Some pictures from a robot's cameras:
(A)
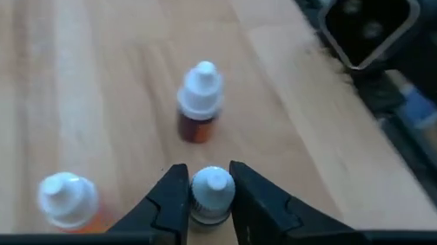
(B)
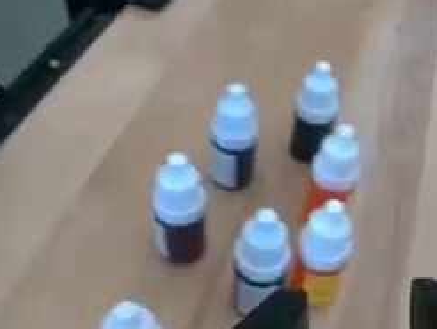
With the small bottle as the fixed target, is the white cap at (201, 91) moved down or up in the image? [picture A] down
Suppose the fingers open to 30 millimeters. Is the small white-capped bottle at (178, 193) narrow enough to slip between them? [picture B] Yes.
